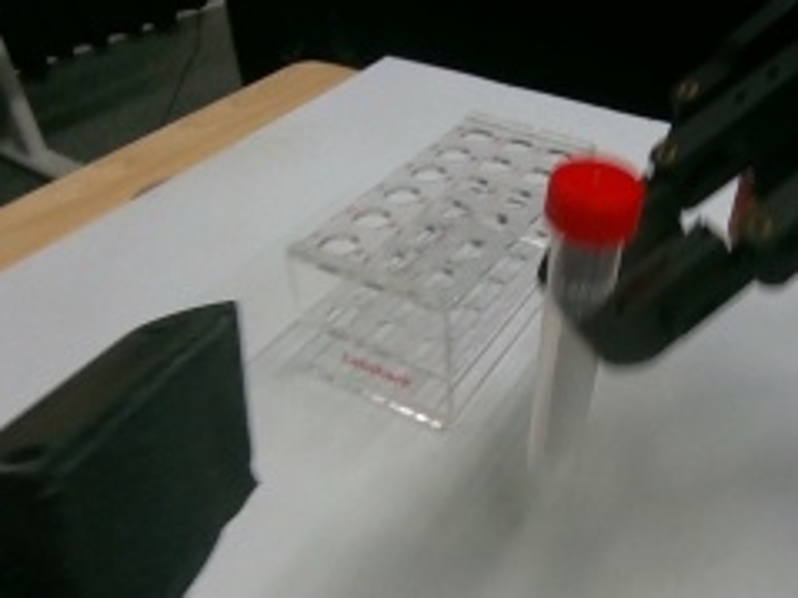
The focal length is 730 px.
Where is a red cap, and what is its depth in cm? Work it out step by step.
Pixel: (595, 185)
Opposite edges: (547, 191), (639, 210)
Size in the image = √((639 - 547)² + (210 - 191)²) = 94 px
Actual size ≈ 2.0 cm
Distance from the camera = focal length × actual size / size in the image = 730 × 2.0 / 94 = 15.5 cm
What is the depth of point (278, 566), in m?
0.27
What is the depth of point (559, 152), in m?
0.38
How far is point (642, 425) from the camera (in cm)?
33.0
